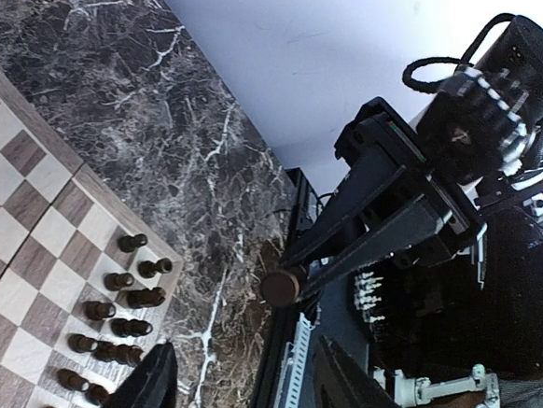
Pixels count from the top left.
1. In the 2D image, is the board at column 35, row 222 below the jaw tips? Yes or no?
No.
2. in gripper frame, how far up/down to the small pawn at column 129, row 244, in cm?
The gripper's vertical error to the small pawn at column 129, row 244, expressed in its own frame, is 6.3 cm down.
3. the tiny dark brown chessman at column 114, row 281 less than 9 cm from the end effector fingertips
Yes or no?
no
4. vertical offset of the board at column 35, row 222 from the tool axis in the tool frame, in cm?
The up/down offset of the board at column 35, row 222 from the tool axis, in the gripper's own frame, is 2.0 cm down.
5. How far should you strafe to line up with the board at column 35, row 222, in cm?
For the fingers to line up with the board at column 35, row 222, the hand should shift 15.4 cm to the left.
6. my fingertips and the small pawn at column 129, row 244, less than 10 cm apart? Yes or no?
no
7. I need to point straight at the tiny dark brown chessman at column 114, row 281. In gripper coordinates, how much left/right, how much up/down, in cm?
In the gripper's own frame, pointing the fingers straight at the tiny dark brown chessman at column 114, row 281 calls for a shift of 10.1 cm to the left and 7.6 cm down.
